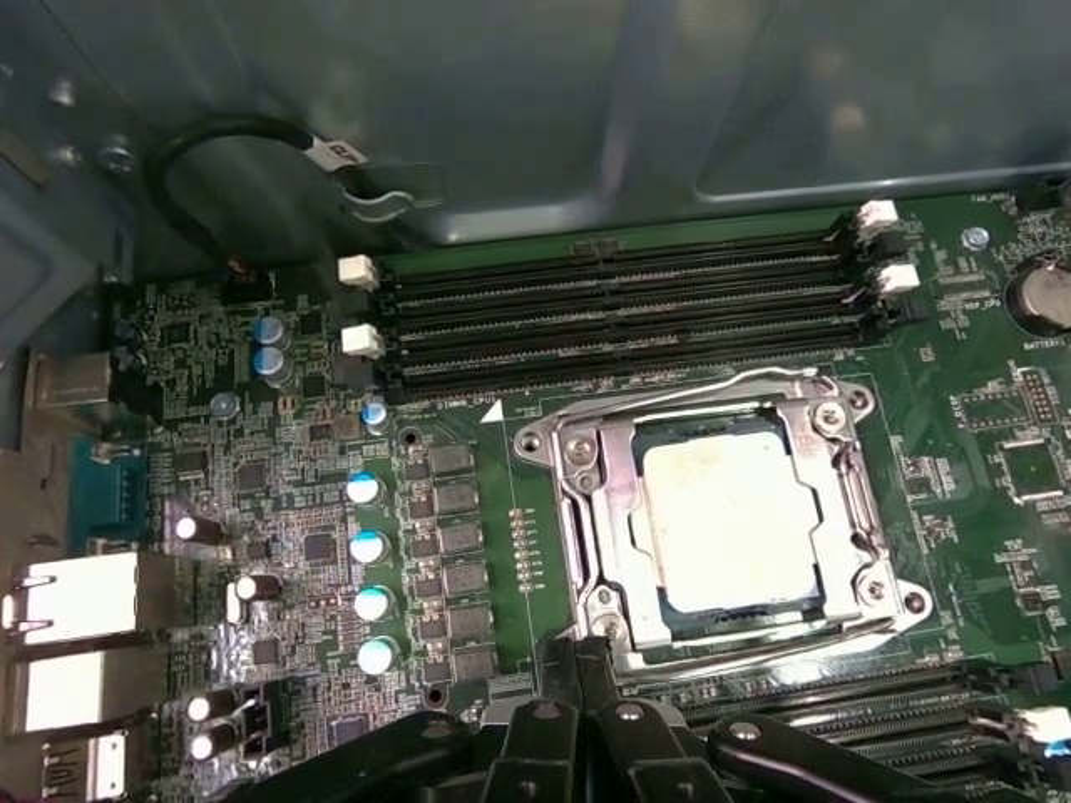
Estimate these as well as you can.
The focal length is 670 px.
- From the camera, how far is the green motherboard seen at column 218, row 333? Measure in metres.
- 0.19 metres
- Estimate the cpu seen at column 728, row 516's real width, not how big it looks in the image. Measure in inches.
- 2 inches
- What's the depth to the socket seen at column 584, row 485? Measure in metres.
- 0.18 metres
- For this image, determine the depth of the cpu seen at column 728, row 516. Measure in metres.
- 0.17 metres
